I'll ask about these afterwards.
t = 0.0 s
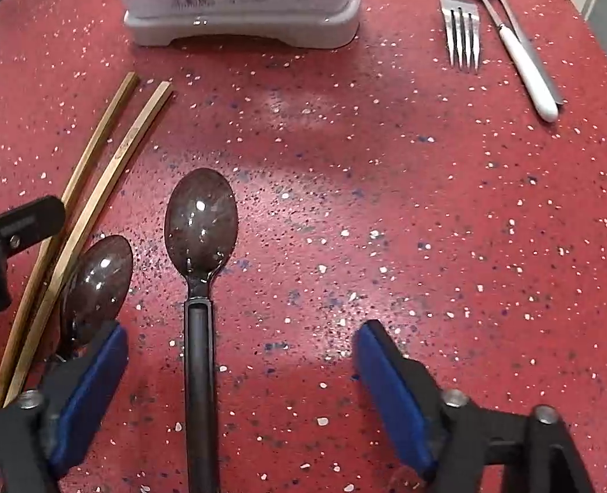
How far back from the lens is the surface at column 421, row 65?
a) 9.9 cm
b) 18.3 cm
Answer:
b
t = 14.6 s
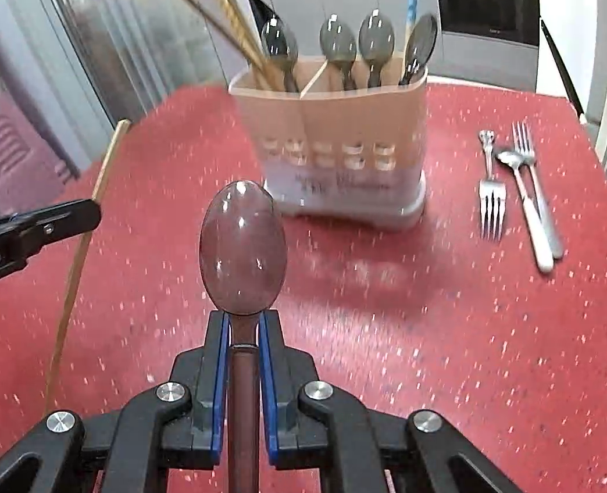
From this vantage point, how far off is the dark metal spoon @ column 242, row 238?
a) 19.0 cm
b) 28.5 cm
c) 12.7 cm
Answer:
c
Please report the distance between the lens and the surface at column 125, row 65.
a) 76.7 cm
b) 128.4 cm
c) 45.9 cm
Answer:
a
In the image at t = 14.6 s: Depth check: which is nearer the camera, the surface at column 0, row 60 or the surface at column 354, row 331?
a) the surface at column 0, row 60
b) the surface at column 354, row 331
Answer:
b
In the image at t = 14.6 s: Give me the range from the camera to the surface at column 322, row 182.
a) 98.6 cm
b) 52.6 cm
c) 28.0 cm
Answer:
c
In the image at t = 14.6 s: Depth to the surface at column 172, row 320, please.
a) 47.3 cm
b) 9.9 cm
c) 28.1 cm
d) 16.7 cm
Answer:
c
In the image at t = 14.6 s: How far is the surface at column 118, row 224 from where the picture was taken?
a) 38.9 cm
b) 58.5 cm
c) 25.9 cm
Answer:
a
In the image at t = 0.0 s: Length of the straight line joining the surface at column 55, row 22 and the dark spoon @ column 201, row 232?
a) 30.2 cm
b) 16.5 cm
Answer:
a
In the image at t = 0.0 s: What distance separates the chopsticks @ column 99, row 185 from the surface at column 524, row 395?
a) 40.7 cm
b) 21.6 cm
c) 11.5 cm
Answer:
b
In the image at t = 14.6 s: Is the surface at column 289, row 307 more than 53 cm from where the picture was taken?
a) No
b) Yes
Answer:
a
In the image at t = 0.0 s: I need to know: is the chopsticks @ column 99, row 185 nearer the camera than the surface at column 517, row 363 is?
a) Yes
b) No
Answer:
b
